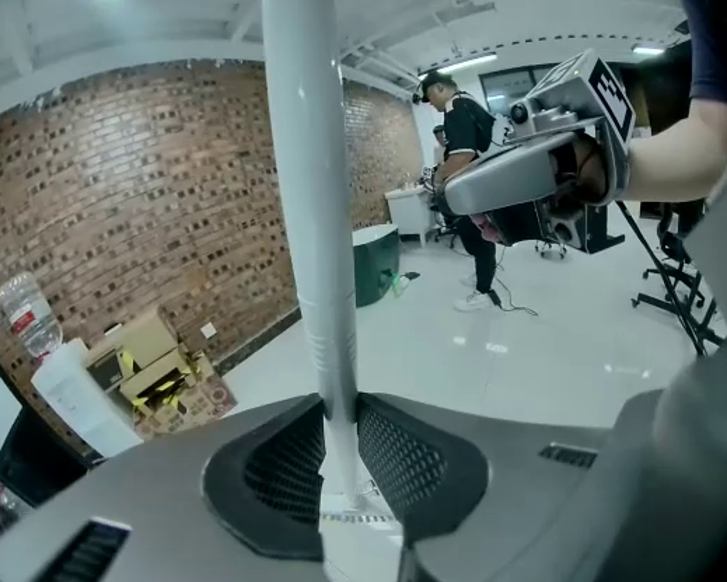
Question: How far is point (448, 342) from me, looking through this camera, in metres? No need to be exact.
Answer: I'd say 1.32 m.

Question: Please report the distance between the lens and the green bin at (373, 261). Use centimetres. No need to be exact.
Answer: 169 cm, roughly.

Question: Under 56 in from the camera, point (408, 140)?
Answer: No

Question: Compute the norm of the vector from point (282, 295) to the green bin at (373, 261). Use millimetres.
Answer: Just about 853 mm.

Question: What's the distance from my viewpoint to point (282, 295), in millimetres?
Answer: Its depth is about 1789 mm.

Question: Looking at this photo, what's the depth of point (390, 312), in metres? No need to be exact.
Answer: It's 1.77 m away.

